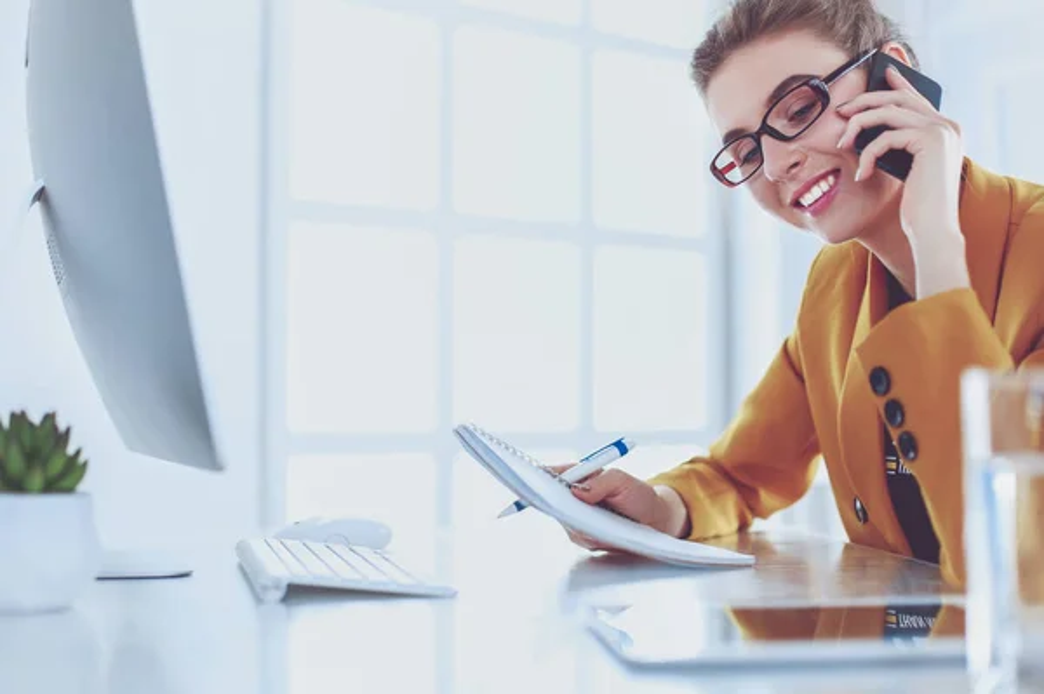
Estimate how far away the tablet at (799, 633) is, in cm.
61.0
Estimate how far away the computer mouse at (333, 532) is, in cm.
104.2
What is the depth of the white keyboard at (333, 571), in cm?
83.0
